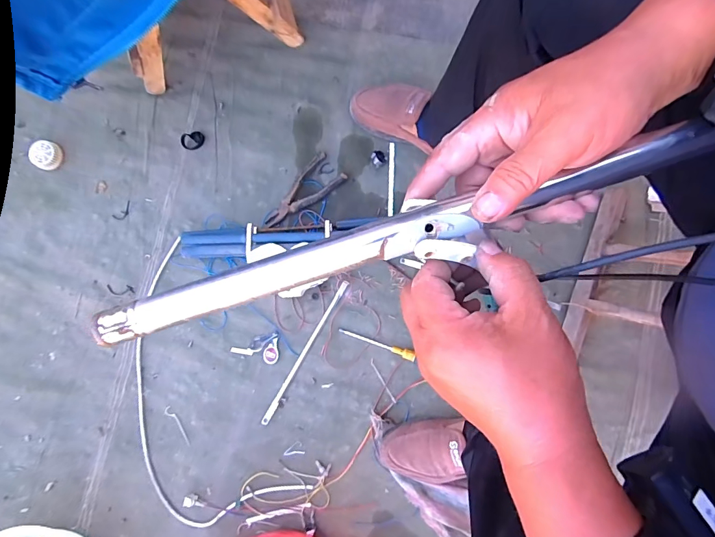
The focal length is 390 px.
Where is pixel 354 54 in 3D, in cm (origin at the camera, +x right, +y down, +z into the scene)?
(-0.5, -39.8, 73.1)

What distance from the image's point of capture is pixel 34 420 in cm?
68.7

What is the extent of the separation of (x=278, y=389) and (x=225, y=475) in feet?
0.554

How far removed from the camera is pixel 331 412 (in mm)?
684

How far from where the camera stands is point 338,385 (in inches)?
27.06

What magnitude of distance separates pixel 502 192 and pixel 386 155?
0.519 meters

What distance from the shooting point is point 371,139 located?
716 millimetres

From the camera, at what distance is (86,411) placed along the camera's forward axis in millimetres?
690

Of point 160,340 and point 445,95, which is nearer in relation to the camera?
point 445,95

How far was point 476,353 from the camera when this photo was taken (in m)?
0.212

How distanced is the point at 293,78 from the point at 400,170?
261mm

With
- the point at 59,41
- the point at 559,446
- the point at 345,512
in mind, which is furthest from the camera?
the point at 345,512

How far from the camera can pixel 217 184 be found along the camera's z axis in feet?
2.375

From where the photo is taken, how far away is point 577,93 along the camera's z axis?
7.93 inches

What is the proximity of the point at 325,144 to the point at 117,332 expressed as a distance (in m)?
0.547

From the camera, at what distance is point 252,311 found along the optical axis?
2.304 feet

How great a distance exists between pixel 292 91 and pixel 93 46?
1.092 feet

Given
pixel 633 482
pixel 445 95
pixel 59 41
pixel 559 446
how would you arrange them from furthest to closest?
pixel 445 95
pixel 59 41
pixel 633 482
pixel 559 446

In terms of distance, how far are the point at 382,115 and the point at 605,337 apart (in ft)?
1.812

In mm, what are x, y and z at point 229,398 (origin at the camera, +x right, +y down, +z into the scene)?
(-224, 228, 689)

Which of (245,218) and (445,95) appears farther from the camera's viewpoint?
(245,218)

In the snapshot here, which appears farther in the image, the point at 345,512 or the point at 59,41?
the point at 345,512

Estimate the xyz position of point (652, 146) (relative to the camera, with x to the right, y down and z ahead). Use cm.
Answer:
(17.6, -7.3, 23.4)
